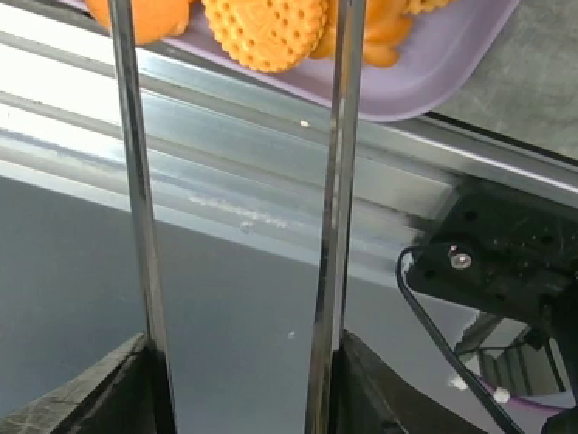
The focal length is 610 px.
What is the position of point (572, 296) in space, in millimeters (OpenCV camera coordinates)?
(135, 38, 292)

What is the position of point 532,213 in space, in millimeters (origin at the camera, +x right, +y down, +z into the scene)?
(112, -1, 286)

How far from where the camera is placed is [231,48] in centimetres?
23.3

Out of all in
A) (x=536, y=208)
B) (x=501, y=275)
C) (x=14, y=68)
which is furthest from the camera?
(x=501, y=275)

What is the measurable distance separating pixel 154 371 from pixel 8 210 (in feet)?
0.716

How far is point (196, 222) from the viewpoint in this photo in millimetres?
308

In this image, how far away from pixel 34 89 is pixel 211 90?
79mm

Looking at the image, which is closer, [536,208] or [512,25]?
[512,25]

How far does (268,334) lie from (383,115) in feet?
0.527

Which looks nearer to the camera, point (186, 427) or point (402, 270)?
point (402, 270)

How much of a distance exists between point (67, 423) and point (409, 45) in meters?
0.200

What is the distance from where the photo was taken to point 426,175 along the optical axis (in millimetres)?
286

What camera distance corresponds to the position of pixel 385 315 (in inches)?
13.53

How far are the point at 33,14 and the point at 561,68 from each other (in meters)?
0.212

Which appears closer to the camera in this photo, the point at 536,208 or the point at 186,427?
the point at 536,208

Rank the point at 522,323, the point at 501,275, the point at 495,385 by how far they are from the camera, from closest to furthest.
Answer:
the point at 501,275, the point at 522,323, the point at 495,385

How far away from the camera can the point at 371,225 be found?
30.6cm

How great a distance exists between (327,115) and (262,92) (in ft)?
0.098

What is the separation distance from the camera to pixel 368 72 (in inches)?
9.76

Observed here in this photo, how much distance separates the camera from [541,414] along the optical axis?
38.6 centimetres

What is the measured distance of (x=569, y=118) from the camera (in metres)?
0.263

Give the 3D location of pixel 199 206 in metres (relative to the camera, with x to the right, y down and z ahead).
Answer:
(-0.045, -0.005, 0.303)

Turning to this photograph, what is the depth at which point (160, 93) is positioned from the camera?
26.7cm
